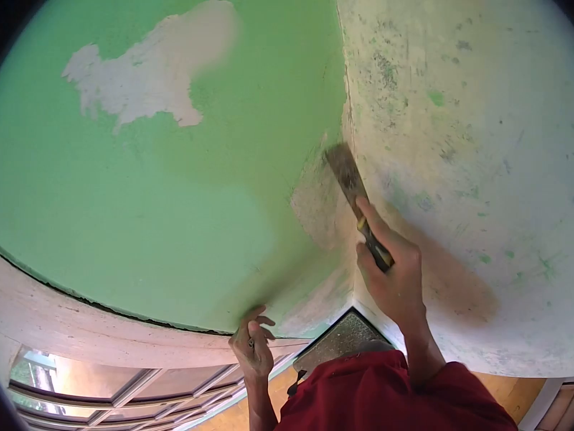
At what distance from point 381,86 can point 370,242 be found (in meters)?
0.167

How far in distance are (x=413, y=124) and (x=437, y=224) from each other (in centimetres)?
12.2

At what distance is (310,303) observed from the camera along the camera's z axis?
0.553 meters

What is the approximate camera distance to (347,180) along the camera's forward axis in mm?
234

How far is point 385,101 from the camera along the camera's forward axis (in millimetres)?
161

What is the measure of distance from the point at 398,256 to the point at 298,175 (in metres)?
0.136

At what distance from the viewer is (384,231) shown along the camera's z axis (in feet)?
0.717

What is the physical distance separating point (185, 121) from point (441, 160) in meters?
0.199

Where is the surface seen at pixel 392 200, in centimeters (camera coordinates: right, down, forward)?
(13.4, -2.0, 25.8)

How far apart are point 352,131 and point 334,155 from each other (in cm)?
3.8

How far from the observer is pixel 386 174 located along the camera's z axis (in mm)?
234

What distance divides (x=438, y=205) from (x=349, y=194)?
99 millimetres

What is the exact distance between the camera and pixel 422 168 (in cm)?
17.8

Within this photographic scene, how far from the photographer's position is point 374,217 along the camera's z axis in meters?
0.226

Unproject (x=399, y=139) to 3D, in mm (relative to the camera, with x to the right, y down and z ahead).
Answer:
(105, -73, 180)

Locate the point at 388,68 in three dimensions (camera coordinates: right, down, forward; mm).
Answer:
(77, -117, 131)

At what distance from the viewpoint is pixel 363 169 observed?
0.866 ft

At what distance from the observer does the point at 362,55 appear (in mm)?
139
